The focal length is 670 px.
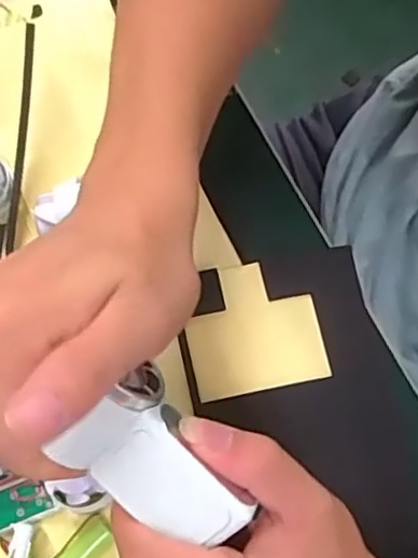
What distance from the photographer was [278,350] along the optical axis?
0.38 m

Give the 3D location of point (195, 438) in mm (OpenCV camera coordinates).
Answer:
(-5, 60, 241)

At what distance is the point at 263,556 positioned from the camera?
0.784 feet

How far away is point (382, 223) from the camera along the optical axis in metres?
0.51

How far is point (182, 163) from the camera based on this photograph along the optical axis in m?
0.29

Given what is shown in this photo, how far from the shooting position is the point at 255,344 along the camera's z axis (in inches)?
15.17

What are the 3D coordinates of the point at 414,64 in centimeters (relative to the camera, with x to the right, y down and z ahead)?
(15.1, -15.3, 54.7)

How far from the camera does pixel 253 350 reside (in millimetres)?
383

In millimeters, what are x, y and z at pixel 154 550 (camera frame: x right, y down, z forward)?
(-20, 102, 236)

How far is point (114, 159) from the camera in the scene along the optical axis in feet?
0.96

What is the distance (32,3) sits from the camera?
0.45 meters

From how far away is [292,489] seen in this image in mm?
251
